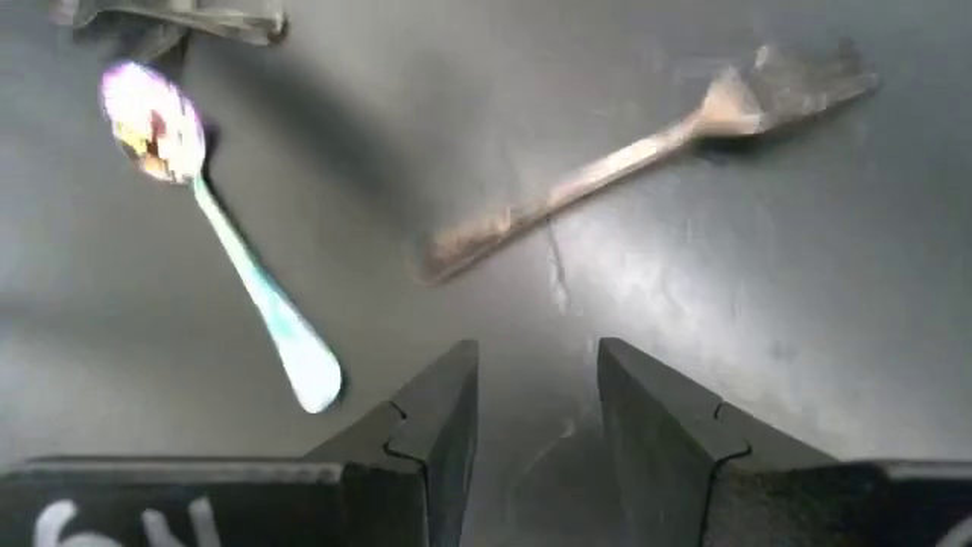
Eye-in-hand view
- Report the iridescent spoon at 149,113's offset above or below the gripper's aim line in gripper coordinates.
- 4.6 centimeters up
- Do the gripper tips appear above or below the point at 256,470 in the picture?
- Above
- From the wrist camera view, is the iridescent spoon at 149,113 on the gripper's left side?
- Yes
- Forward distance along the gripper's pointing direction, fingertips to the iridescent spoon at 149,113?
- 14.1 centimeters
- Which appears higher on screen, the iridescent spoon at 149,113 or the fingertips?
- The iridescent spoon at 149,113
